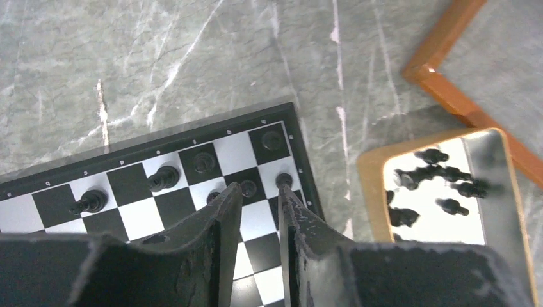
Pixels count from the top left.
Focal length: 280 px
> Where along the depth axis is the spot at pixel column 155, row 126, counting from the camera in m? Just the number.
0.254
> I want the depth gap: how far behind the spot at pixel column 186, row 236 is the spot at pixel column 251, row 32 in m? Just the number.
0.179
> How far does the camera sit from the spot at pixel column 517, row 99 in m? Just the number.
0.288
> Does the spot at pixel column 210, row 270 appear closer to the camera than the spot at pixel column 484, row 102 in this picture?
Yes
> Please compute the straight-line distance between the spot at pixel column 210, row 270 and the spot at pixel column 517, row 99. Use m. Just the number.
0.360
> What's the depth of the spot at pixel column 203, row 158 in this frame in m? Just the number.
0.236
